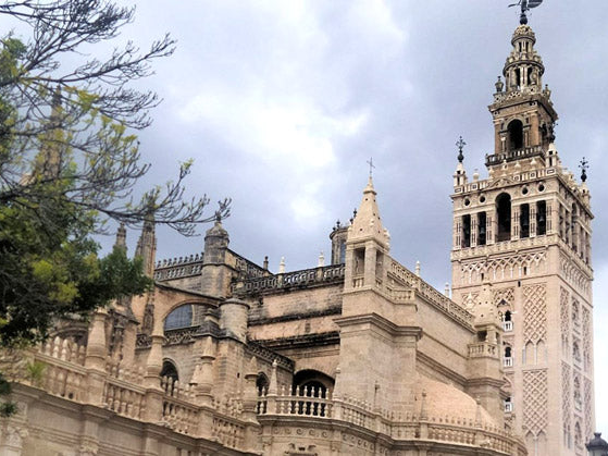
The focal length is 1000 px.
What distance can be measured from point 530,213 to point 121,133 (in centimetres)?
4565

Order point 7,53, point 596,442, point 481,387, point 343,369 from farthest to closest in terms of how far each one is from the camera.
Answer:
point 481,387 → point 343,369 → point 596,442 → point 7,53

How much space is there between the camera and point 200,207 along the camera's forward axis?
1243 centimetres

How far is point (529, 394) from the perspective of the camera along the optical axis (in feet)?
170

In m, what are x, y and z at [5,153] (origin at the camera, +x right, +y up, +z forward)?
(-3.36, 0.84, 11.41)

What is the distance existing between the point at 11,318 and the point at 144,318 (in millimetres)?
24247

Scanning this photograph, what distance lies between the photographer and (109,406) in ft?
74.9

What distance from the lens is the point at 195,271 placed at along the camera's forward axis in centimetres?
4206

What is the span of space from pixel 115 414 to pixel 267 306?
606 inches

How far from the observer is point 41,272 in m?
11.6

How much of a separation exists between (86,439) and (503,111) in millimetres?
43950

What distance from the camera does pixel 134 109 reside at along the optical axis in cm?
1212

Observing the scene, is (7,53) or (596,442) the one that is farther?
(596,442)

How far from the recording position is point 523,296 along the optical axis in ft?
176

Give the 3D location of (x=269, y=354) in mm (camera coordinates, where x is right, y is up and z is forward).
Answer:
(-1193, -4338, 34308)

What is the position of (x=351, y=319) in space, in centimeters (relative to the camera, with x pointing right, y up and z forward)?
(158, -301, 3271)

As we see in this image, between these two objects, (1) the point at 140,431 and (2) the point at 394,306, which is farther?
(2) the point at 394,306

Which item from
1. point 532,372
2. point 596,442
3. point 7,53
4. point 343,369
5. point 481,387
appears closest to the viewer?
point 7,53

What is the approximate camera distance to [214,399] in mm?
27671

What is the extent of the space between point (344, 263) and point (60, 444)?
1730cm

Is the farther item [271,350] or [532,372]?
[532,372]

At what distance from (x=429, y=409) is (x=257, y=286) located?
29.4 feet

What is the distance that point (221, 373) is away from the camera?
99.4 feet
